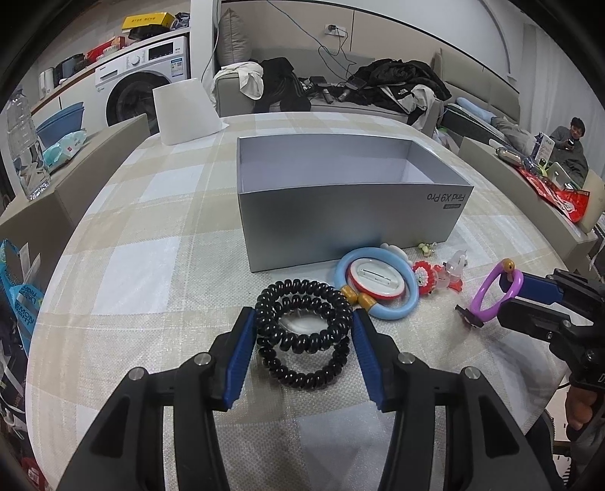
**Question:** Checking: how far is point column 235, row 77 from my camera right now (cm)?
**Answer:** Somewhere near 81.5 cm.

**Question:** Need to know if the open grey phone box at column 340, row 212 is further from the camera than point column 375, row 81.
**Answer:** No.

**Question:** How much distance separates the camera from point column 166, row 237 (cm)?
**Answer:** The depth is 18.1 cm.

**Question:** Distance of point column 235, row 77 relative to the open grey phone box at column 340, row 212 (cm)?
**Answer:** roughly 111.8 cm

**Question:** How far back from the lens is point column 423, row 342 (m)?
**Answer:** Around 0.128 m.

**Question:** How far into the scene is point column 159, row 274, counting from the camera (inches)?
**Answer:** Maybe 6.0 in.

